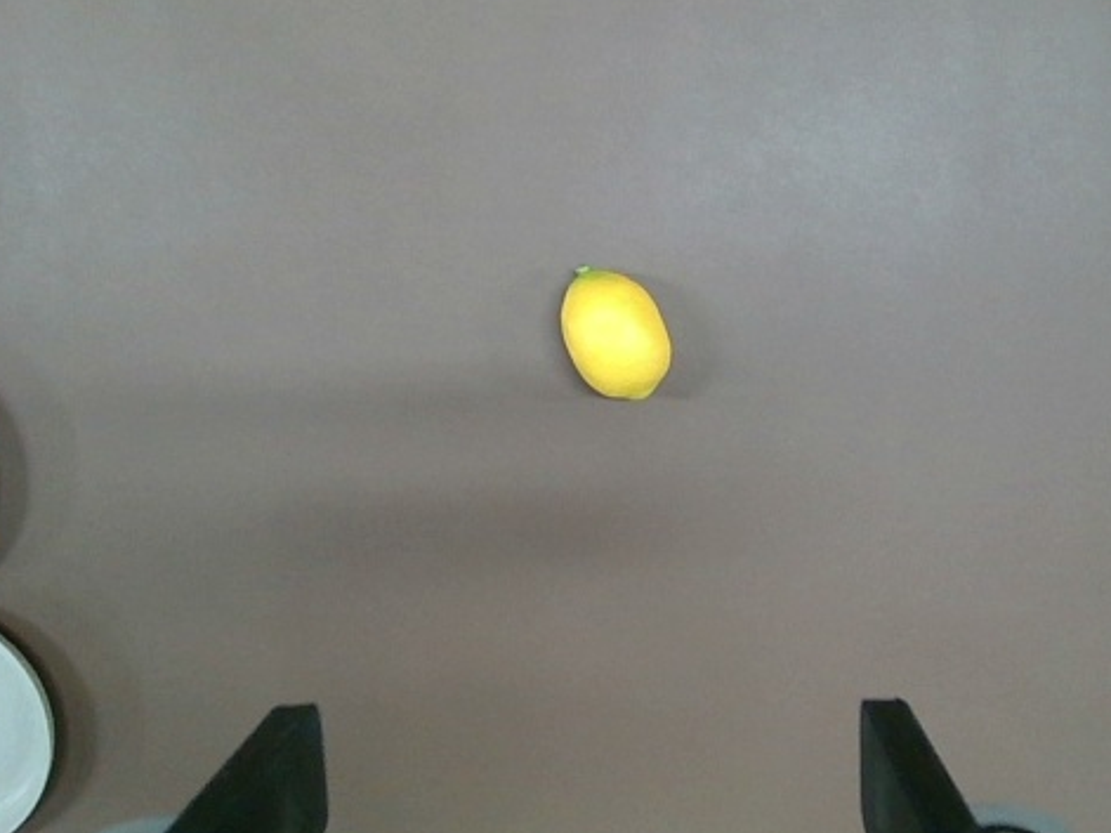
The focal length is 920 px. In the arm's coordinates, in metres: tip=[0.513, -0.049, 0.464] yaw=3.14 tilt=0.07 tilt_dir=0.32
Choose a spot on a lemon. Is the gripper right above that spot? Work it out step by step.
Lemon: pixel (609, 312)
Spot straight below the gripper: (674, 376)
Error right in the picture ≈ -0.036 m
Error up in the picture ≈ 0.048 m
Picture right, in the arm's axes = (cos(yaw), sin(yaw)) = (cos(3.14), sin(3.14)) = (-1.000, 0.002)
Picture up, in the arm's axes = (-sin(yaw), cos(yaw)) = (-0.002, -1.000)
Move = error right × picture right + error up × picture up = -0.036 × (-1.000, 0.002) + 0.048 × (-0.002, -1.000) = (0.036, -0.048) m
New position = tip + move = (0.513, -0.049) + (0.036, -0.048) = (0.549, -0.097) m
Distance to move = √(0.036² + (-0.048)²) = 0.060 m
Lined up (within 0.02 m)? 0.060 ≥ 0.02, so no
